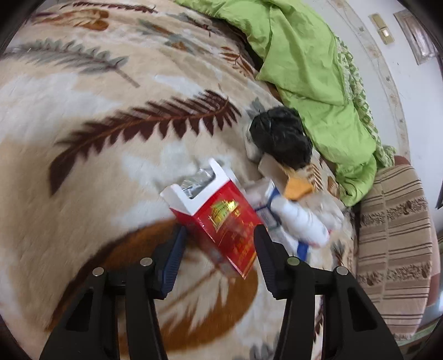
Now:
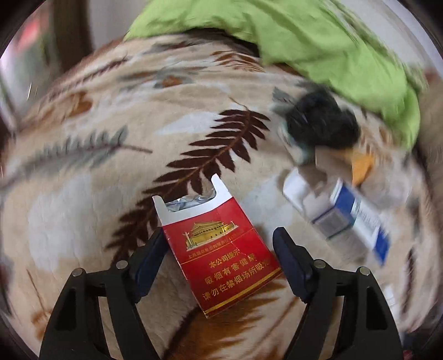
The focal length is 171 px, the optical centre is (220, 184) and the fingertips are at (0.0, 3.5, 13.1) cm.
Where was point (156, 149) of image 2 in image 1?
[143, 86]
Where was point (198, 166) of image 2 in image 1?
[170, 116]
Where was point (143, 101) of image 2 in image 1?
[151, 48]
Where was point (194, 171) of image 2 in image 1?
[165, 117]
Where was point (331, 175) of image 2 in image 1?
[267, 177]
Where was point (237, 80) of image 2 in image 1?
[230, 76]
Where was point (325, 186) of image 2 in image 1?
[257, 184]
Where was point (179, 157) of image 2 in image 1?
[158, 102]
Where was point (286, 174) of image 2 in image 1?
[236, 160]
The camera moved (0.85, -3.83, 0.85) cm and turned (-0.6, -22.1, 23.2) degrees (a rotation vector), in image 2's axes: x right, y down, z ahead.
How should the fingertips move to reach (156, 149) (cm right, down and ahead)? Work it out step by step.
Same point in image 1: (143, 86)
Lens distortion: too large to triangulate
Estimated depth ≈ 15.2 cm
Right of the camera ≈ -6.2 cm
Down from the camera ≈ -3.3 cm
From the fingertips = (right, down, depth) - fingertips = (-6.2, -3.3, 15.2) - (0.0, 3.5, 13.1) = (-6.2, -6.8, 2.1) cm
Would closing now pinch that exact spot? no
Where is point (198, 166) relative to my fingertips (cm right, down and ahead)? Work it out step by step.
Same point in image 1: (170, 116)
Lens distortion: too large to triangulate
Estimated depth ≈ 15.1 cm
Right of the camera = (x - centre x) × depth / focal length = (198 - 220) × 15.1 / 171 = -1.9 cm
Down from the camera = (y - centre y) × depth / focal length = (166 - 184) × 15.1 / 171 = -1.6 cm
From the fingertips = (right, down, depth) - fingertips = (-1.9, -1.6, 15.1) - (0.0, 3.5, 13.1) = (-1.9, -5.1, 2.0) cm
Would closing now pinch that exact spot? no
